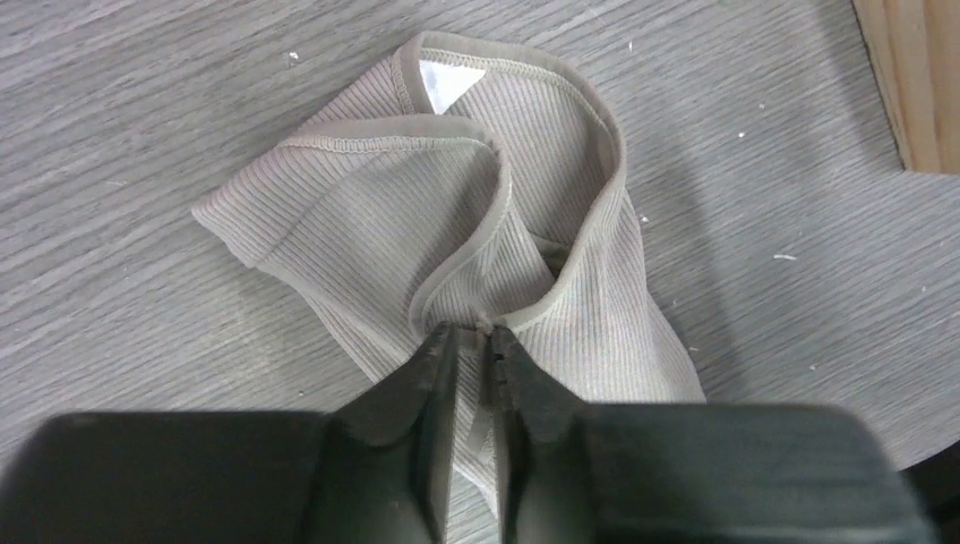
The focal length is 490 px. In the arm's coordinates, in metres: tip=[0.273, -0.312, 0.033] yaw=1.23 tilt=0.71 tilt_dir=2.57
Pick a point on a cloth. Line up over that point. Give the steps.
Cloth: at (428, 218)
Where the gripper would land: (466, 325)
Gap right in the picture ≈ -0.011 m
Gap up in the picture ≈ 0.035 m
Picture right, in the arm's axes = (cos(yaw), sin(yaw)) = (cos(1.23), sin(1.23)) = (0.334, 0.942)
Picture up, in the arm's axes = (-sin(yaw), cos(yaw)) = (-0.942, 0.334)
Move = gap right × picture right + gap up × picture up = -0.011 × (0.334, 0.942) + 0.035 × (-0.942, 0.334) = (-0.037, 0.001) m
Goal = tip + move = (0.273, -0.312) + (-0.037, 0.001) = (0.236, -0.311) m
Length of the move = √((-0.037)² + 0.001²) = 0.037 m
Already lined up (within 0.02 m)? 0.037 ≥ 0.02, so no
